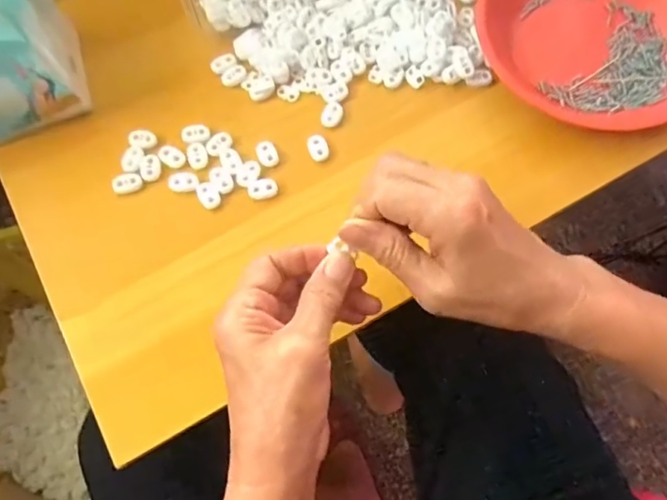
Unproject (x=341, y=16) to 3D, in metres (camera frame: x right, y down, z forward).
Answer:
(0.007, -0.202, 0.437)

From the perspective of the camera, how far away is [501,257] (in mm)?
254

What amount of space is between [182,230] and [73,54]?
0.594 ft

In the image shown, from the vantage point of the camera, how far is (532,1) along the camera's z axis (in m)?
0.46

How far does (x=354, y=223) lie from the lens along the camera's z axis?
27.7 centimetres

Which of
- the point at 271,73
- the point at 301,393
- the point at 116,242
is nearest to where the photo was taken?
the point at 301,393

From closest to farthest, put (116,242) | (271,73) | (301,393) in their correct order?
(301,393), (116,242), (271,73)

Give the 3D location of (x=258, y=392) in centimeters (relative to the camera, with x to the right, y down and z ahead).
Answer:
(-3.7, 7.0, 24.8)

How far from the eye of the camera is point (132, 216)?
1.272 ft

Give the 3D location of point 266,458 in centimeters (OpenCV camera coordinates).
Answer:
(-3.2, 10.0, 24.2)

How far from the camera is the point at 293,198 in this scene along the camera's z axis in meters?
0.39

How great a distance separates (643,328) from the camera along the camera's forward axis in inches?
10.57

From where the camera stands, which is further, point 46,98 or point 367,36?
point 367,36

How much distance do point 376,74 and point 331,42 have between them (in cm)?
4.8

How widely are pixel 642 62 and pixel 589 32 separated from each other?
5.3 centimetres

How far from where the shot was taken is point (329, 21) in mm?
437

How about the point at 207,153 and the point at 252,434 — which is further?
the point at 207,153

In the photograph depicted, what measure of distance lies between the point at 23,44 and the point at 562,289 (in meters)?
0.39

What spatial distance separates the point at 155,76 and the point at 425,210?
295 mm

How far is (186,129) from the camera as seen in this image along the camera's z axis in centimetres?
41.3

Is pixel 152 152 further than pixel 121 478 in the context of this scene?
No

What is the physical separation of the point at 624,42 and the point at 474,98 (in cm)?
15.9

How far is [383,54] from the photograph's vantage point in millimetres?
431
